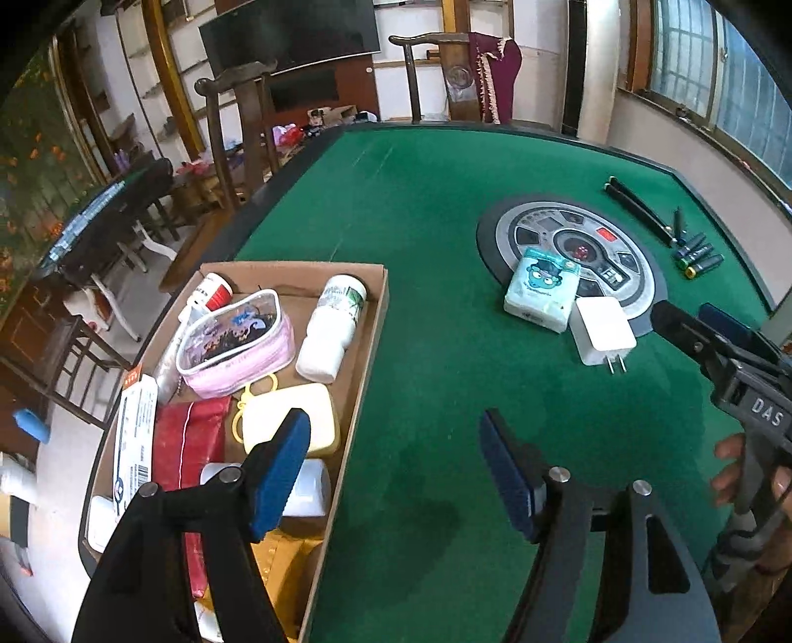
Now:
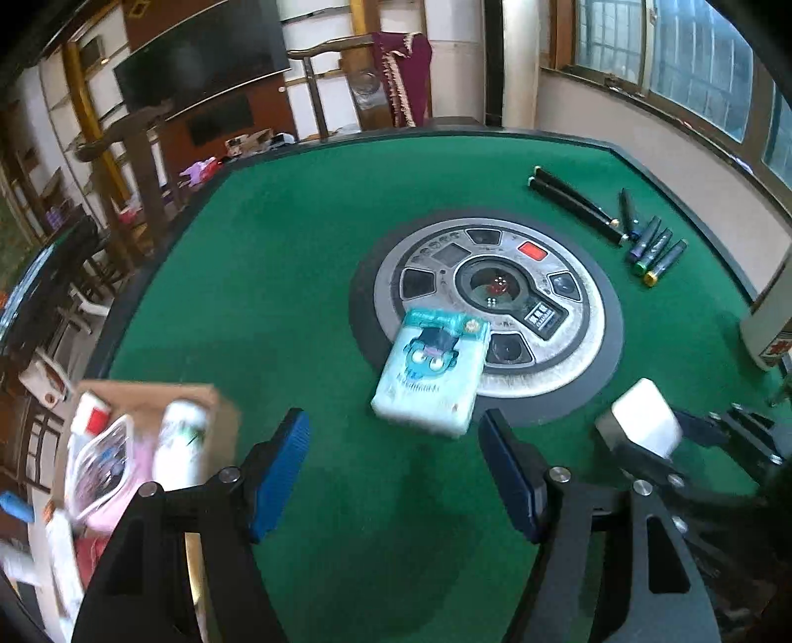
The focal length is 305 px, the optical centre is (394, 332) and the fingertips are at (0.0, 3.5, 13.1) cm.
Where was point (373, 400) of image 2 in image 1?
[507, 295]
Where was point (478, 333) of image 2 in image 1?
[574, 269]
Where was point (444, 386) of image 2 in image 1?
[554, 294]
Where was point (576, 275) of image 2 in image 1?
[636, 257]
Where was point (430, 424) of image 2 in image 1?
[545, 314]
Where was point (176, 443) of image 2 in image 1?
[343, 303]
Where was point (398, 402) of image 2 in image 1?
[525, 297]
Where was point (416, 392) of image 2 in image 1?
[536, 294]
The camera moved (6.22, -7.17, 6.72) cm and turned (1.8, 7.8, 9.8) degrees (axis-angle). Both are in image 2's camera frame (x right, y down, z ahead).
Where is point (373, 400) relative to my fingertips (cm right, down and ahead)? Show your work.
In image 1: (507, 295)
Lens distortion: small
Corrected for the turn = (507, 295) rotated by (-1.8, -7.8, -9.8) degrees = (455, 291)
Disparity in y = 291 − 400 = -109 px
Pixels from centre = 291 − 332 = -41 px
Depth = (focal length × move down − pixels from centre × move ahead) ÷ disparity = (305 × (-7.17) − (-41) × 6.72) ÷ (-109) = (-2186.85 − (-275.52)) ÷ (-109) = -1911.33 ÷ (-109) = 17.5 cm
Right of the camera = (x − centre x) × depth ÷ focal length = (373 − 394) × 17.5 ÷ 305 = -1.2 cm
Down from the camera = (y − centre y) × depth ÷ focal length = (400 − 332) × 17.5 ÷ 305 = 3.9 cm
From the fingertips = (right, down, depth) − fingertips = (-1.2, 3.9, 17.5) − (0.0, 3.5, 13.1) = (-1.2, 0.4, 4.4) cm
Would closing now pinch that exact spot? no
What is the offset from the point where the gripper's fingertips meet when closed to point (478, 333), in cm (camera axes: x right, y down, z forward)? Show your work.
In image 1: (574, 269)
Lens distortion: too large to triangulate
Depth ≈ 18.4 cm
Right of the camera = (x − centre x) × depth ÷ focal length = (478 − 394) × 18.4 ÷ 305 = 5.1 cm
Down from the camera = (y − centre y) × depth ÷ focal length = (333 − 332) × 18.4 ÷ 305 = 0.1 cm
From the fingertips = (right, down, depth) − fingertips = (5.1, 0.1, 18.4) − (0.0, 3.5, 13.1) = (5.1, -3.4, 5.3) cm
Would closing now pinch that exact spot? no
